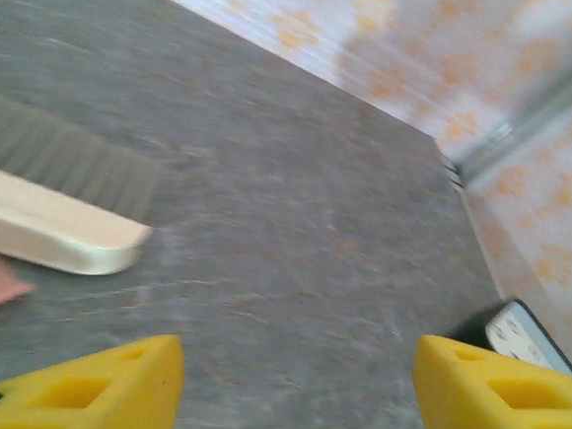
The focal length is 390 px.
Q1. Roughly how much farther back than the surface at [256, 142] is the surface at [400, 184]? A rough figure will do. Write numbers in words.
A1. nine centimetres

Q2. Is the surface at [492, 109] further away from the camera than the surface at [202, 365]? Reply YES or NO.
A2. YES

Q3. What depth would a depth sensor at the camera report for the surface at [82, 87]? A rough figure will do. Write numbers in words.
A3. twenty-nine centimetres

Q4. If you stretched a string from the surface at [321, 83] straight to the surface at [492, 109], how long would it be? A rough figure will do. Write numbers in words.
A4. twenty-six centimetres

